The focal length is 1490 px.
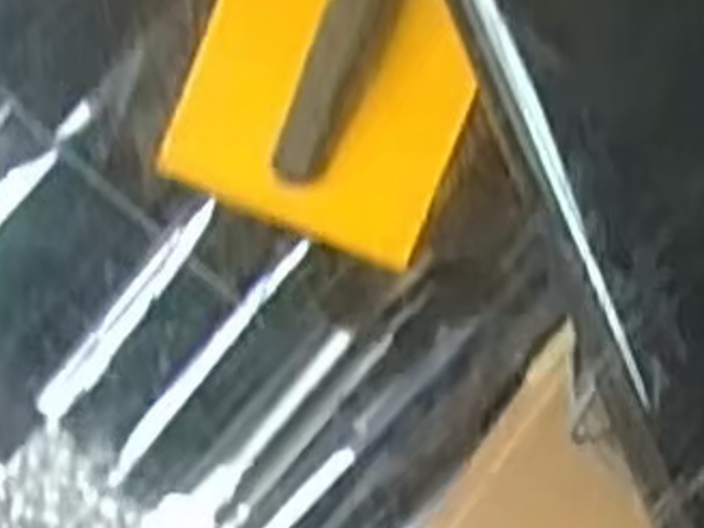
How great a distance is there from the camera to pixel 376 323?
2.856 ft

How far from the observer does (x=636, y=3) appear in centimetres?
72.7

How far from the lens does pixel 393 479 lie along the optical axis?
33.82 inches

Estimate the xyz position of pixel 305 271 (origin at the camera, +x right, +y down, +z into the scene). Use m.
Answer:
(-0.027, 0.005, 0.880)

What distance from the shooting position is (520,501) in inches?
29.57

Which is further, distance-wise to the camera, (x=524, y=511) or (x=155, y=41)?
(x=155, y=41)

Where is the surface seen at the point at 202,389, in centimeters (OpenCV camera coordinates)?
(-8.9, 7.6, 89.7)

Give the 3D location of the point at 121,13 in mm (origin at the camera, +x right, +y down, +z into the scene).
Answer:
(-134, -145, 896)

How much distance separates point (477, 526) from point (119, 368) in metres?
0.259

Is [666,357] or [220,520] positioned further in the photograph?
[220,520]

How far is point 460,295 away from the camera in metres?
0.863

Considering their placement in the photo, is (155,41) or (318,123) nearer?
(318,123)

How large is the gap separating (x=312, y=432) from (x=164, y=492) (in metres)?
0.109

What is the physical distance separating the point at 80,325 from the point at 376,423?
20.5cm

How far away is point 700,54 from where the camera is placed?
2.343 ft

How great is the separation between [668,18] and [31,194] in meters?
0.398

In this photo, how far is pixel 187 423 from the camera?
0.899 m

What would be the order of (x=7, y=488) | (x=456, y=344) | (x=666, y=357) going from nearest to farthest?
(x=666, y=357) → (x=456, y=344) → (x=7, y=488)

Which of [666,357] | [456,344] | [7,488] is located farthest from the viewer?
[7,488]

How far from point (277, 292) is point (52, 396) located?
0.147 meters

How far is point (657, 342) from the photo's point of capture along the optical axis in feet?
2.282

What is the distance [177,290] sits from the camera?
0.891 m

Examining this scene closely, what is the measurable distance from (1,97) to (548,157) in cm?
40.1
